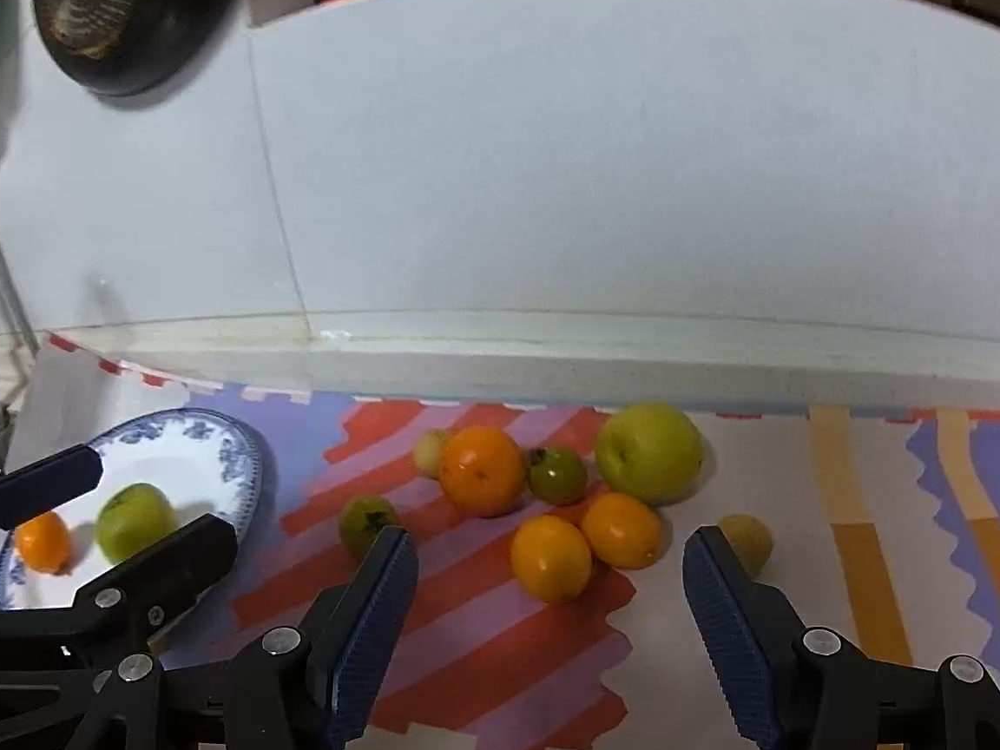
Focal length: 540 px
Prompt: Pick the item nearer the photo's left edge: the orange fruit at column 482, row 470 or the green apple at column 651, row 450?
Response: the orange fruit

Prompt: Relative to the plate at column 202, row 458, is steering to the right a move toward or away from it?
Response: away from

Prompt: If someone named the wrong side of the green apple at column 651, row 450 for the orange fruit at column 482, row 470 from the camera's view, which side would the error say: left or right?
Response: right

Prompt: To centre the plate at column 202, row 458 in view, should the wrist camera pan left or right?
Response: left

